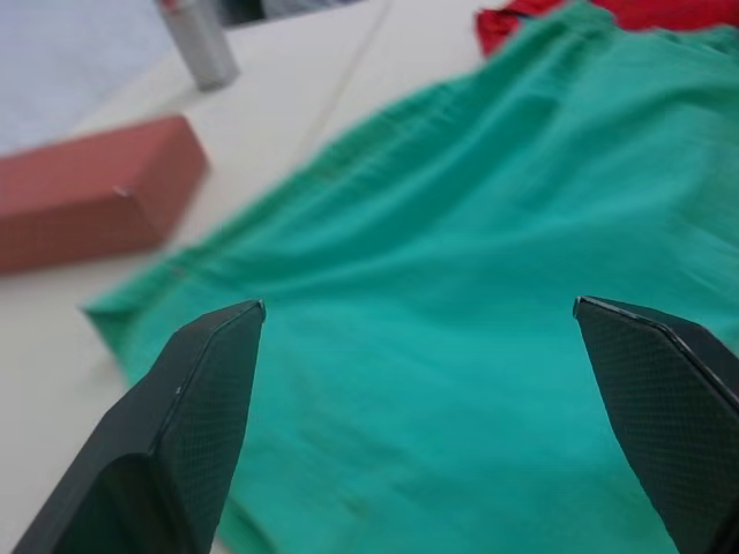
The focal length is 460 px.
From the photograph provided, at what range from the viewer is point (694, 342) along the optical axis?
0.069 m

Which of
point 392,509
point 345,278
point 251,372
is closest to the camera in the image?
point 251,372

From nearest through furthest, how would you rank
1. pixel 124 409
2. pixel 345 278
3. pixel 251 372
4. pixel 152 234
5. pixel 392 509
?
1. pixel 124 409
2. pixel 251 372
3. pixel 392 509
4. pixel 345 278
5. pixel 152 234

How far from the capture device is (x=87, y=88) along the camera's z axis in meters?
0.583

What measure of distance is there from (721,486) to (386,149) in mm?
243

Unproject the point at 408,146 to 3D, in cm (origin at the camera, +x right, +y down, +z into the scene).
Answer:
(2.4, -7.8, 27.5)

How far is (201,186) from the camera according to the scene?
1.228ft

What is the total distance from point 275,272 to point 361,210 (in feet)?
0.191

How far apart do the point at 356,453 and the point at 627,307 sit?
10.3 cm

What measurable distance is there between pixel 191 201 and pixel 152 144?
5.0 centimetres

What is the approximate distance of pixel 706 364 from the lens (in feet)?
0.210

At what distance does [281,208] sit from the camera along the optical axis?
274 millimetres

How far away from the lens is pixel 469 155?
0.254 meters

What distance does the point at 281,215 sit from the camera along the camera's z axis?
269mm

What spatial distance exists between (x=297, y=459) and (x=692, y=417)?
12.7 cm

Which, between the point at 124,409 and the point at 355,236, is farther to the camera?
the point at 355,236

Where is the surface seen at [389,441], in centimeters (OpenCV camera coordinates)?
(0.7, 5.7, 15.5)

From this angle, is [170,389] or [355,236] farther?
[355,236]

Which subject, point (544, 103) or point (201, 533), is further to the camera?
point (544, 103)

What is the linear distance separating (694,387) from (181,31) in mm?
629

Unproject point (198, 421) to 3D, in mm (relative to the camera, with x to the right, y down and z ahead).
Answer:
(-25, 21, 65)

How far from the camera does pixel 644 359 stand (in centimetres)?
7.6

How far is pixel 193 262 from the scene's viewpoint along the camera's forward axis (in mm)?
260
